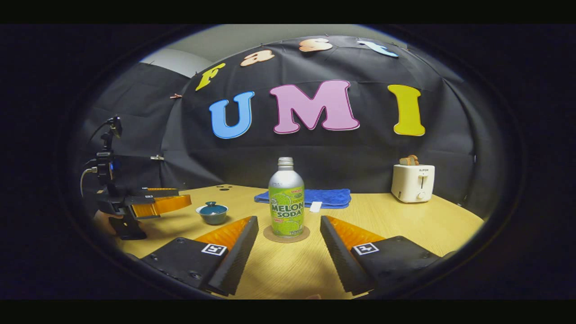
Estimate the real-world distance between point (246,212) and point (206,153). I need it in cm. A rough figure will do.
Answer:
60 centimetres.
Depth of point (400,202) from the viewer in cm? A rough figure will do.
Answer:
35 centimetres.
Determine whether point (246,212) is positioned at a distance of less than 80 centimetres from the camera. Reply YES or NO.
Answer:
YES.
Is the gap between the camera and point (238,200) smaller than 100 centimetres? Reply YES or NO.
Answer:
YES.
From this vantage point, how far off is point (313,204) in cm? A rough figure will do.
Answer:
41 centimetres.
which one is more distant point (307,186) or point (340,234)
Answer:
Point (307,186).
